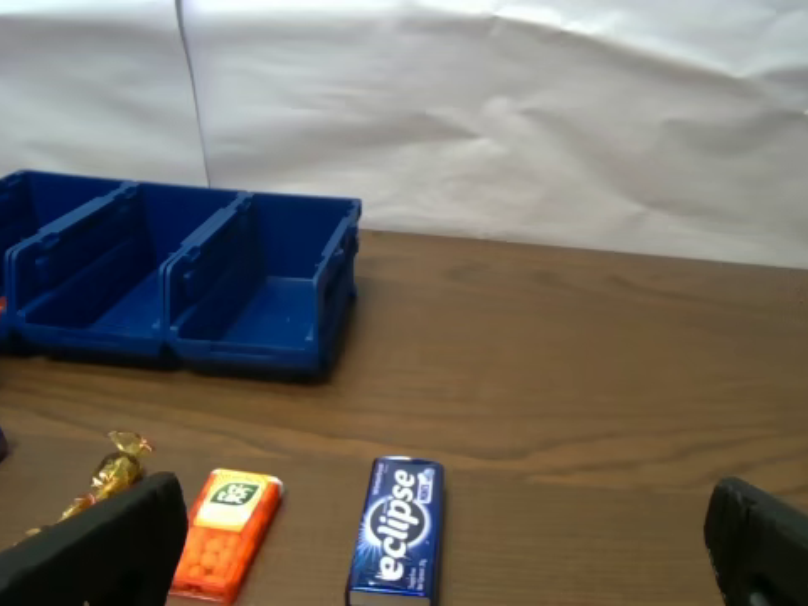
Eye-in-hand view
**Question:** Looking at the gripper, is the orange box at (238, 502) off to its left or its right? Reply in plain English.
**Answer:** To reach the orange box at (238, 502), the hand has to go left.

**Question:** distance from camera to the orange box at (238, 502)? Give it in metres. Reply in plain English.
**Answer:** From the lens, the orange box at (238, 502) is about 0.274m away.

